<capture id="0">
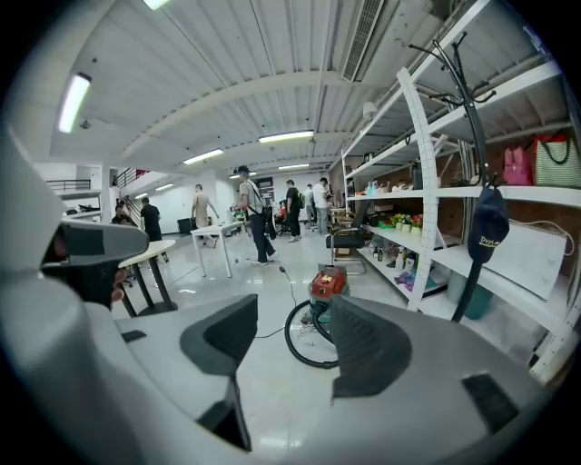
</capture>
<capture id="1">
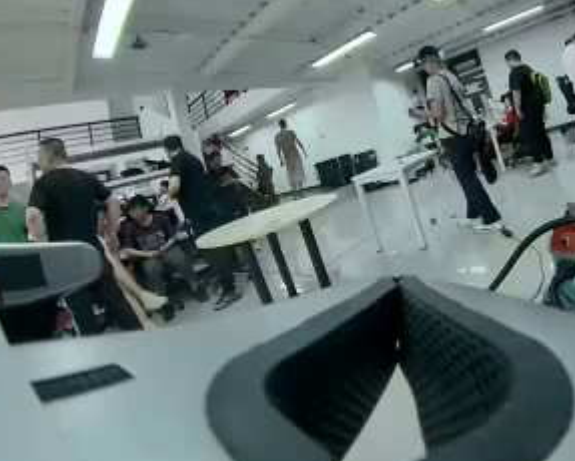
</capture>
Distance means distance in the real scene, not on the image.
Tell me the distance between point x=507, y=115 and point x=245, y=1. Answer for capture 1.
3.99 meters
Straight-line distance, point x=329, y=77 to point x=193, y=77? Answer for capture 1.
2.48 meters
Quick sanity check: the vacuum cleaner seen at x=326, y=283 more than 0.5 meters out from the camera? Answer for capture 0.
yes
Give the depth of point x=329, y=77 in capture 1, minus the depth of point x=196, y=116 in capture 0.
3.40 meters
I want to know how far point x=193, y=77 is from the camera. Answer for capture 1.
4.61 meters
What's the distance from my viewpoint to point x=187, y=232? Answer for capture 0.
4.98 meters
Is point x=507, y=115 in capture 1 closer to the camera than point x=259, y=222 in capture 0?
no
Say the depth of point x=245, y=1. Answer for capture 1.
2.80 meters
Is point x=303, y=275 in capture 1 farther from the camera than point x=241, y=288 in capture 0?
yes
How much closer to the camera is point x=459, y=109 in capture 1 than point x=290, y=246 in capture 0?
1.42 meters
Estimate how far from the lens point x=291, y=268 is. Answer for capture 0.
2.14 meters
